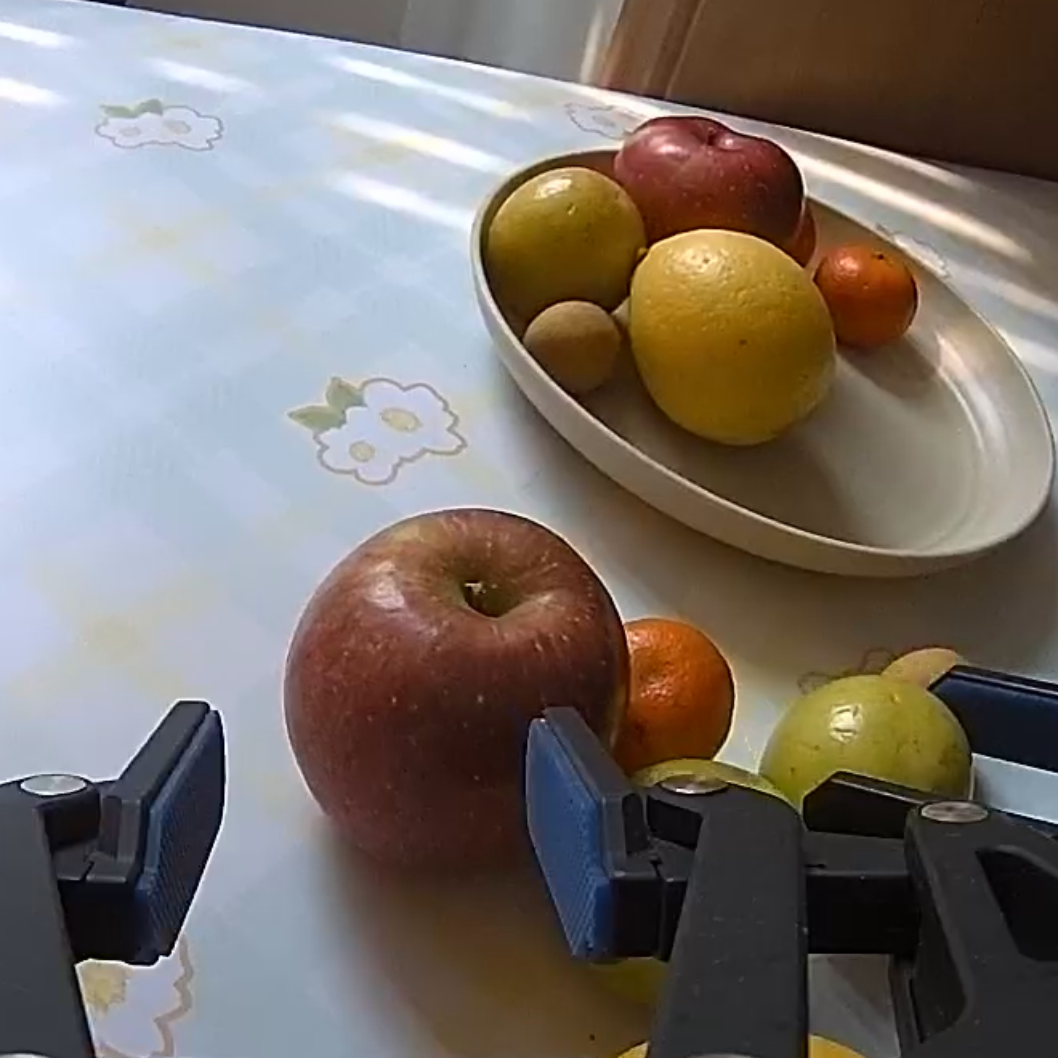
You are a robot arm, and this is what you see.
- Is the yellow-green fruit at (733, 343) less than 0.03 meters in width? Answer yes or no.
= No.
- Vertically in the frame, which direction is the yellow-green fruit at (733, 343) from the green fruit at (876, 726): down or up?
= up
- How do I get the green fruit at (876, 726) to the location of the cream plate at (920, 467)? Answer in camera directions: left/right, up/down, forward/back. (Unit: m)
= right: 0.075; up: 0.049; forward: 0.136
